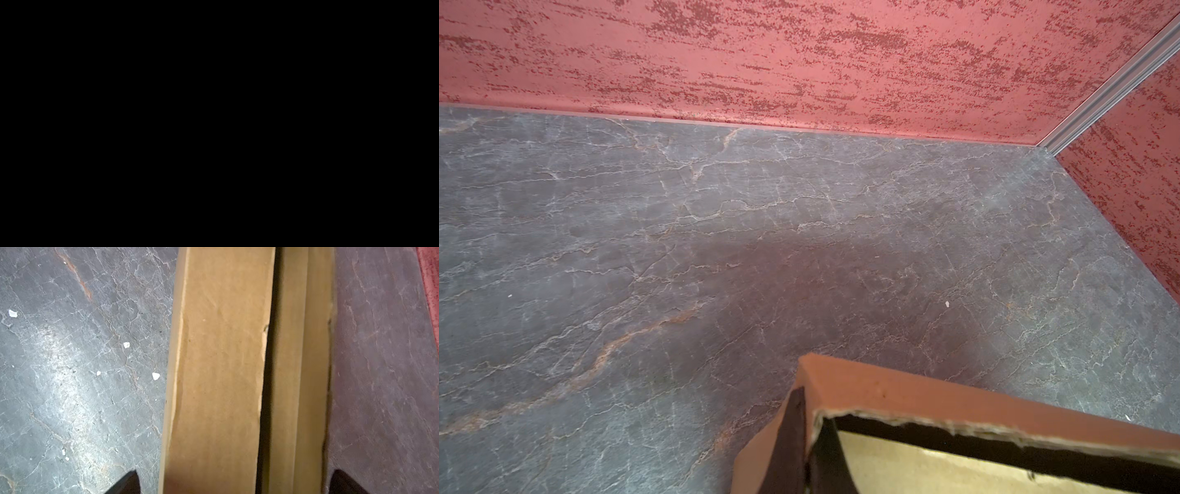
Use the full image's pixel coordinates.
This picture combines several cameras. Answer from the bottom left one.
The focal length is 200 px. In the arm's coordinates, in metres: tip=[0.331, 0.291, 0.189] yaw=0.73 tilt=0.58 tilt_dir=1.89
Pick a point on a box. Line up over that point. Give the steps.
Box: pixel (221, 381)
Going straight down, the gripper lands at: (225, 471)
Error right in the picture ≈ -0.003 m
Error up in the picture ≈ 0.047 m
Picture right, in the arm's axes = (cos(yaw), sin(yaw)) = (cos(0.73), sin(0.73)) = (0.745, 0.667)
Picture up, in the arm's axes = (-sin(yaw), cos(yaw)) = (-0.667, 0.745)
Move = error right × picture right + error up × picture up = -0.003 × (0.745, 0.667) + 0.047 × (-0.667, 0.745) = (-0.034, 0.033) m
New position = tip + move = (0.331, 0.291) + (-0.034, 0.033) = (0.297, 0.324) m
Length of the move = √((-0.034)² + 0.033²) = 0.047 m
Lined up before the move (within 0.02 m)? 0.047 ≥ 0.02, so no
